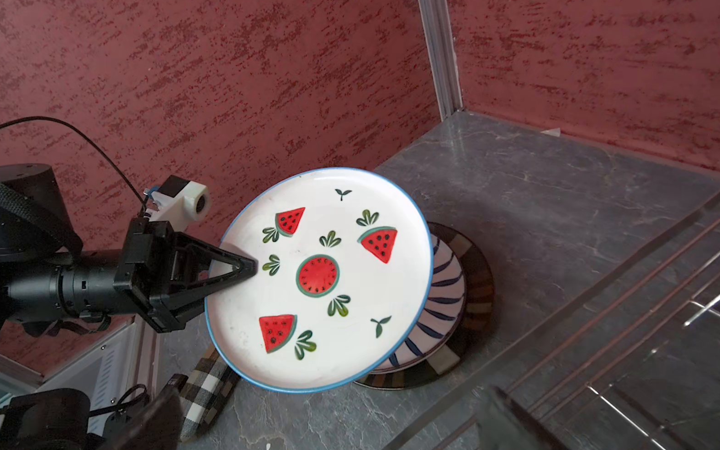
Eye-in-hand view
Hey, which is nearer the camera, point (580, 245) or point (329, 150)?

point (580, 245)

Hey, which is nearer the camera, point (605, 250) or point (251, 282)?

point (251, 282)

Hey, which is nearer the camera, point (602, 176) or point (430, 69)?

point (602, 176)

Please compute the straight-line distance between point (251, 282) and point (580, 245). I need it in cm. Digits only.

36.1

